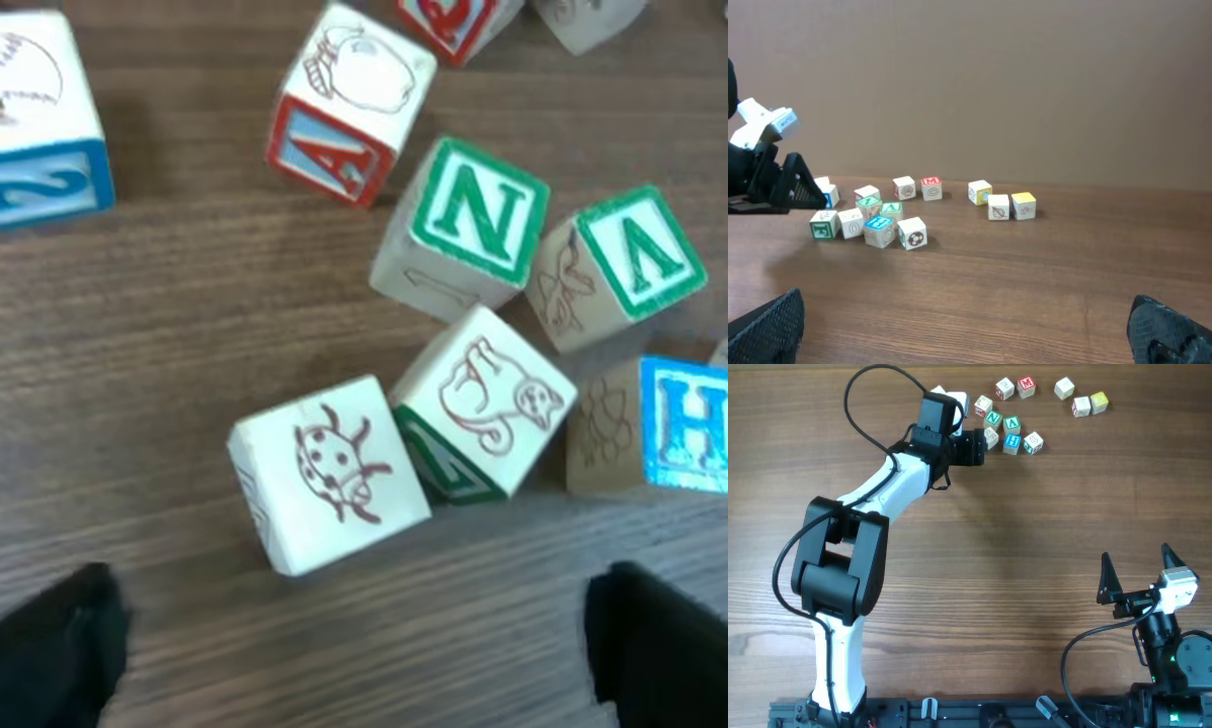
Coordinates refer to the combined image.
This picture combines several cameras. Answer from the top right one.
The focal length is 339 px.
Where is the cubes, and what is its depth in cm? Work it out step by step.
Location: (881, 225)
Endpoints: (879, 215), (879, 247)
Size in pixels = 247 − 215 = 32 px
Actual size ≈ 4.3 cm
Depth = focal length × actual size / size in pixels = 339 × 4.3 / 32 = 45.6 cm
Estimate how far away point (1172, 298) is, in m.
0.357
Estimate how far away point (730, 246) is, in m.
0.463
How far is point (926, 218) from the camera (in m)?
0.522
